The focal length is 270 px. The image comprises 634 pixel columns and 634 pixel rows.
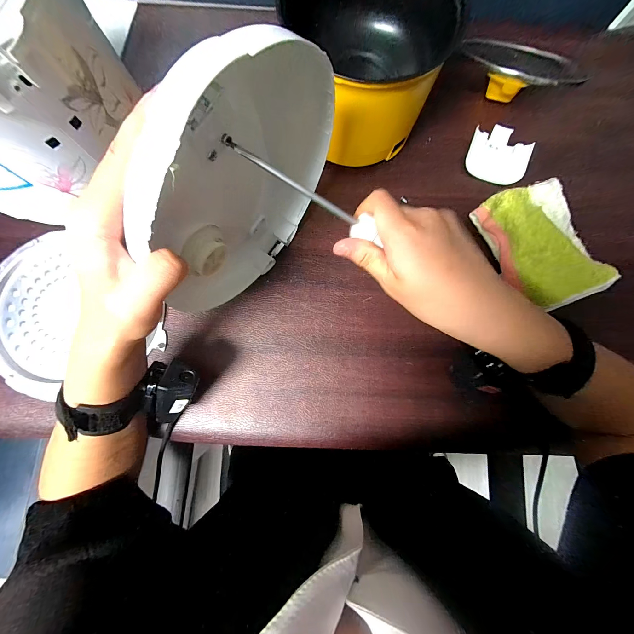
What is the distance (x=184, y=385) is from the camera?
0.24m

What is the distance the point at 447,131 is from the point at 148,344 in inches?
19.00

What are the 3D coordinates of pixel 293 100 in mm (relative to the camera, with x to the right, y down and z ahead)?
(-18, -167, 205)

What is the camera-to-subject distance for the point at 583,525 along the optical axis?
242mm

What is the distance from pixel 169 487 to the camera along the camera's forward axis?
402 millimetres

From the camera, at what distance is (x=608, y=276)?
0.949 ft

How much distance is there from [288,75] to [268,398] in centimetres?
29.3

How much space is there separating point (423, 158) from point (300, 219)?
0.20 metres

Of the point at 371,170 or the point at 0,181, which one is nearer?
the point at 0,181

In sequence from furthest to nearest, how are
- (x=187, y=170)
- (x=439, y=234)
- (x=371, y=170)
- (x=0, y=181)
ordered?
1. (x=371, y=170)
2. (x=0, y=181)
3. (x=439, y=234)
4. (x=187, y=170)

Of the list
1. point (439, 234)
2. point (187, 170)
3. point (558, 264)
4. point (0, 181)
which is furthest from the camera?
point (558, 264)

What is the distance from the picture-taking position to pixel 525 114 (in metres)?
0.39

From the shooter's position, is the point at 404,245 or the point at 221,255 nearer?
the point at 404,245

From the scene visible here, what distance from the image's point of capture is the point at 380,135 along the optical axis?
30.6cm

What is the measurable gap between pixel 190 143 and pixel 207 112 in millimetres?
19

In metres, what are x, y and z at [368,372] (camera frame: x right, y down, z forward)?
(0.062, 0.067, 0.319)

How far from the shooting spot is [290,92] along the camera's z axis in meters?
0.20

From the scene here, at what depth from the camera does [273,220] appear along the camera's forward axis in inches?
12.28

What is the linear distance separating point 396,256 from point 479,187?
0.27 metres

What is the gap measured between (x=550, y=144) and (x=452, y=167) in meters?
0.20

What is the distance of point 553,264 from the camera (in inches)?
11.60

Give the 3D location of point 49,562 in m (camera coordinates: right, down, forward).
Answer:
(-0.197, 0.181, 0.196)

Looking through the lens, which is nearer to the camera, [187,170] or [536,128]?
[187,170]
